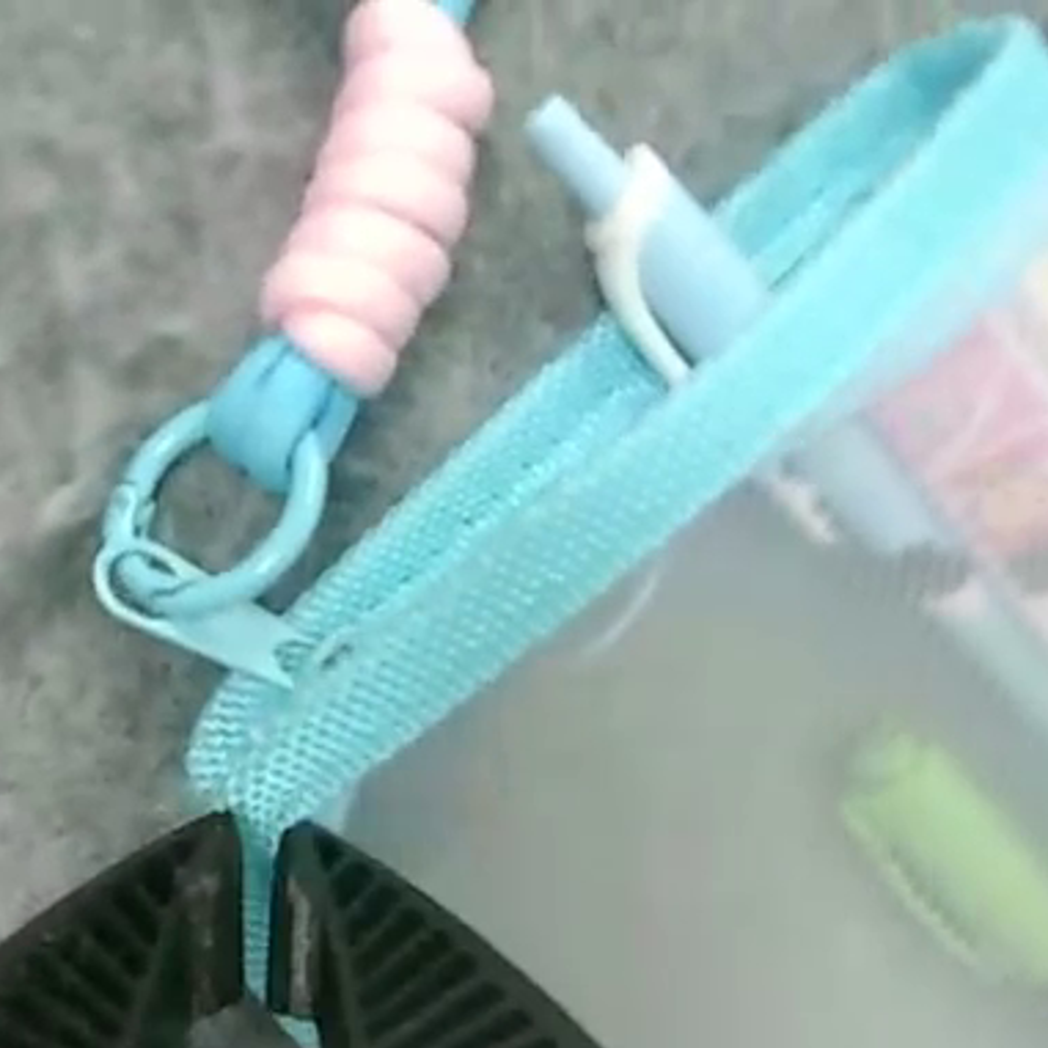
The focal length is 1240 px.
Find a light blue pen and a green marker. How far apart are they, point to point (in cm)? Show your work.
Light blue pen: at (675, 248), depth ≈ 12.2 cm
Green marker: at (964, 856), depth ≈ 15.6 cm
Offset in the image plane ≈ 7.9 cm
Depth offset = 15.6 - 12.2 = 3.4 cm
Distance = √(offset in the image plane² + depth offset²) = √(7.9² + 3.4²) = 8.6 cm
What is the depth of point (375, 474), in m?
0.132
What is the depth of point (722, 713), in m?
0.144
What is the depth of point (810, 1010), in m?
0.152
